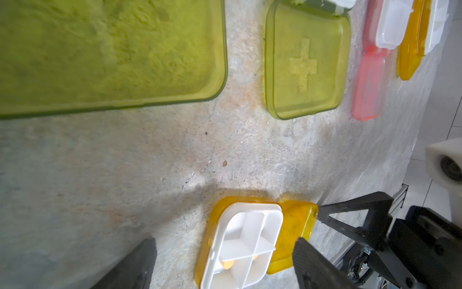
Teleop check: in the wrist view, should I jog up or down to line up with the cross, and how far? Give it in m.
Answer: 0.087 up
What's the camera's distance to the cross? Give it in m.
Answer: 0.123
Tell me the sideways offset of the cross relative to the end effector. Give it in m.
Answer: 0.061 right
